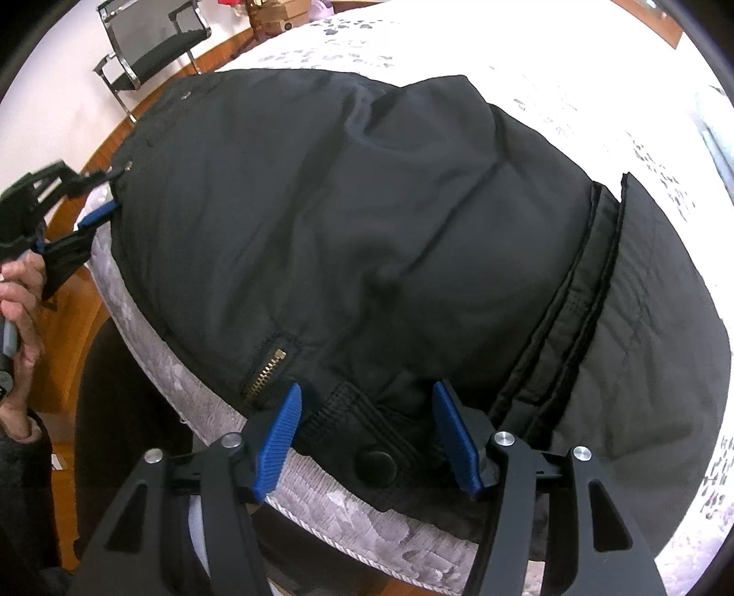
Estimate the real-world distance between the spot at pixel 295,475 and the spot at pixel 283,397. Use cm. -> Somewhere around 6.8 cm.
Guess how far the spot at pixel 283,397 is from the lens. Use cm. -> Close to 10.0 cm.
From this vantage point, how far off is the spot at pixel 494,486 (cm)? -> Depth: 5.7 cm.
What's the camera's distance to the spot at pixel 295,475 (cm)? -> About 13.4 cm.
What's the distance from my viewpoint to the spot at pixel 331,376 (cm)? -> Somewhere near 11.6 cm.
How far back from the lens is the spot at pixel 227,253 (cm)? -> About 12.4 cm.
